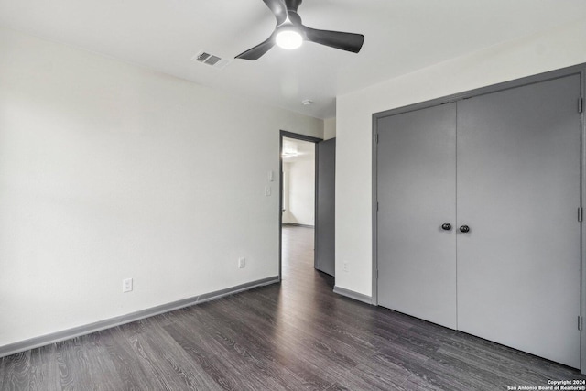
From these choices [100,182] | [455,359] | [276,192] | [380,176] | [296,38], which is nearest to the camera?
[296,38]

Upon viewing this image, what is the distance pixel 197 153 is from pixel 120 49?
1.14 meters

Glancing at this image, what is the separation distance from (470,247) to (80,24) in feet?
11.8

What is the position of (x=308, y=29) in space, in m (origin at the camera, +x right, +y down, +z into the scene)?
(0.09, -1.01, 1.67)

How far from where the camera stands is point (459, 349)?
2.21m

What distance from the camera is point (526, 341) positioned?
2.13 metres

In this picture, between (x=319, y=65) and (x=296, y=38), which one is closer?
(x=296, y=38)

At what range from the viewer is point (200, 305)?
3.05 metres

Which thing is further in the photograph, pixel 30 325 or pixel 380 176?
pixel 380 176

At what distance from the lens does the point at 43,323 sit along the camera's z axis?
87.3 inches

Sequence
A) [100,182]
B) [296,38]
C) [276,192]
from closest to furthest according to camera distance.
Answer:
[296,38] → [100,182] → [276,192]

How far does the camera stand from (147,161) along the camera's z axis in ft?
9.02

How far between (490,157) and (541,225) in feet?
2.09

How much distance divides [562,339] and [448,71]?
231cm

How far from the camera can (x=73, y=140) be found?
233cm

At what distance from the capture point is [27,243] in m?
2.15

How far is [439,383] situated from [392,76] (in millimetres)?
2703

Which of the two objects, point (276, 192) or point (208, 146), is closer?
point (208, 146)

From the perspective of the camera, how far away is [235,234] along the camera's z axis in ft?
11.4

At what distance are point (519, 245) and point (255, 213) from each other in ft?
8.96

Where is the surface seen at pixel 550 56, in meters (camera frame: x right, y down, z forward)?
(1.91, -1.03, 2.04)

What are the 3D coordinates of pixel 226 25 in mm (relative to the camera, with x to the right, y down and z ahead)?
(-490, -1256, 2035)

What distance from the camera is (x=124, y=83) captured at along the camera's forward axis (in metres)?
2.59
